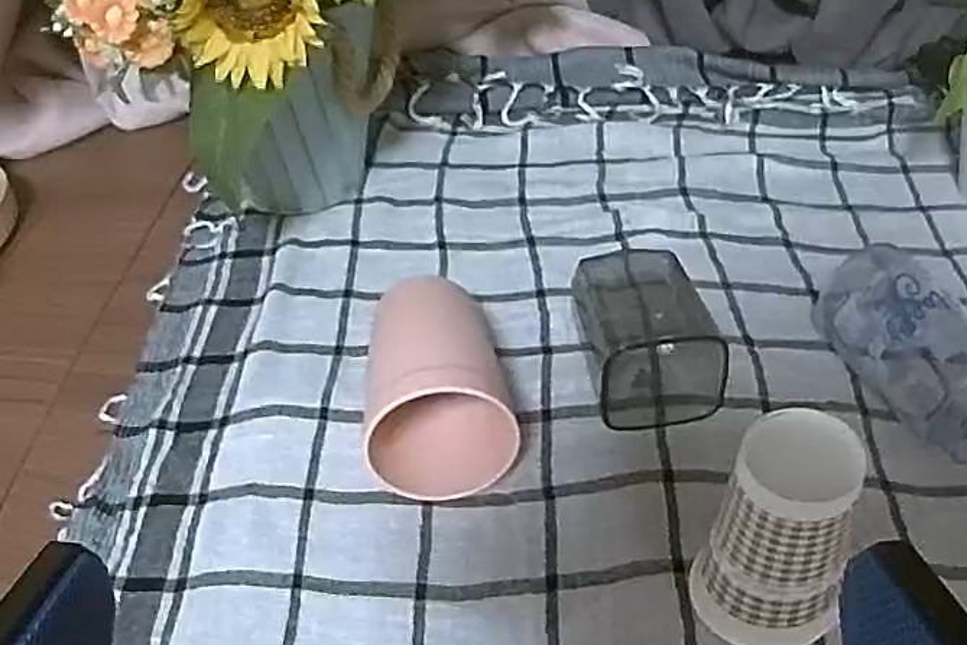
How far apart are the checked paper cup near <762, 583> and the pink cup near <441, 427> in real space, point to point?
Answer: 17.9 centimeters
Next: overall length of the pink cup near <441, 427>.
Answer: 11.5 centimeters
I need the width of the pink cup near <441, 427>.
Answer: 6.7 centimeters
